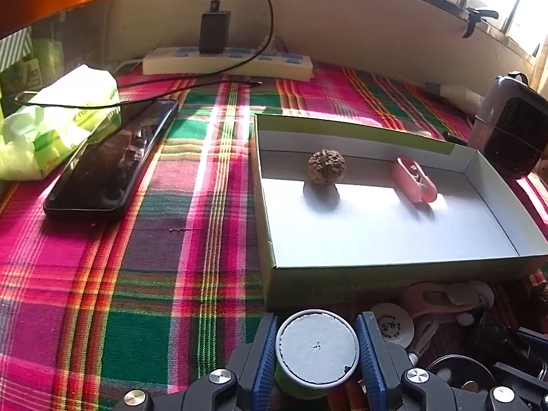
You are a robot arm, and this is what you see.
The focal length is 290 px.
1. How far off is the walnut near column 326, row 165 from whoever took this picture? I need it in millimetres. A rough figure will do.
~201 mm.
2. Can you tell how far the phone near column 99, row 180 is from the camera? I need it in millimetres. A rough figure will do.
~163 mm.
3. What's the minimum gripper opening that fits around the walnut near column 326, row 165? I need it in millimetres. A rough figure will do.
~27 mm.
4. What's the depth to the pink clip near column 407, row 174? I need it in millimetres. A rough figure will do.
~231 mm.
